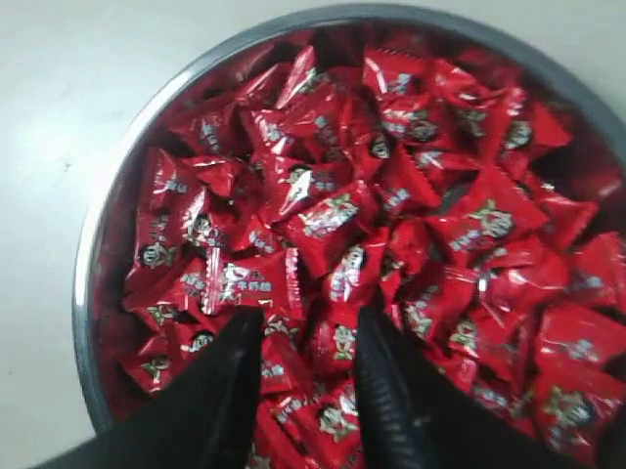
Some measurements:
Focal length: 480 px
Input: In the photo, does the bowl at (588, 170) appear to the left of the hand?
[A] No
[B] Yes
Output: A
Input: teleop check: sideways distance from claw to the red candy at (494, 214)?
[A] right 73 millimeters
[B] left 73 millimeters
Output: A
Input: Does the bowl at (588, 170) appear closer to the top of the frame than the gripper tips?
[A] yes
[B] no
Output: A
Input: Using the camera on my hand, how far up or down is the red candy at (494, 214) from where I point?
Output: up 6 millimeters
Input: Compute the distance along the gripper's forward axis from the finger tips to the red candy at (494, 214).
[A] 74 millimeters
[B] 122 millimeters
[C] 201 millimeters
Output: A
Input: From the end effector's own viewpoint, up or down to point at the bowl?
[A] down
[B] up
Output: B
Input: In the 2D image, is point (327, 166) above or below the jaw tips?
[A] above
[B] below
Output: A
